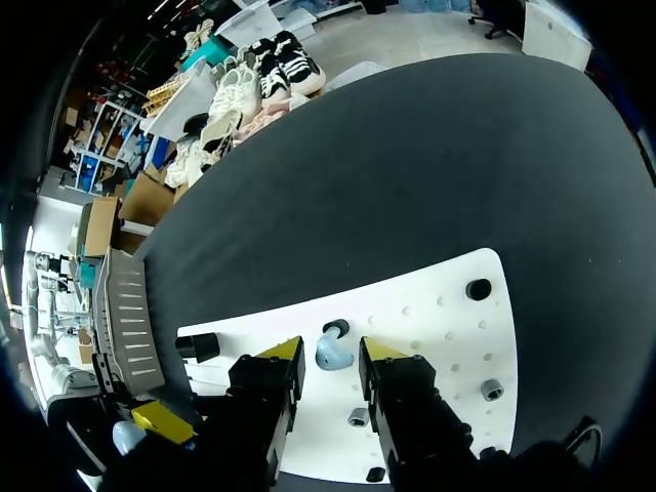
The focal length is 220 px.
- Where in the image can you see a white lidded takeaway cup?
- I can't find the white lidded takeaway cup in this picture.
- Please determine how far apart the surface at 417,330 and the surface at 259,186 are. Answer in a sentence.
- The vector from the surface at 417,330 to the surface at 259,186 has a length of 0.164m.
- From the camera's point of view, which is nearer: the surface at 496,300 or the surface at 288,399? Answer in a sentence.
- Comparing the surface at 496,300 and the surface at 288,399, the smaller distance from the camera belongs to the surface at 288,399.
